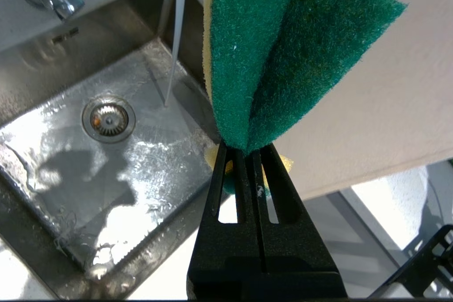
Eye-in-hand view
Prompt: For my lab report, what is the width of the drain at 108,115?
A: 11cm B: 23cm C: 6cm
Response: A

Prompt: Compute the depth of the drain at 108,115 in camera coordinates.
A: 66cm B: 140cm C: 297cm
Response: A

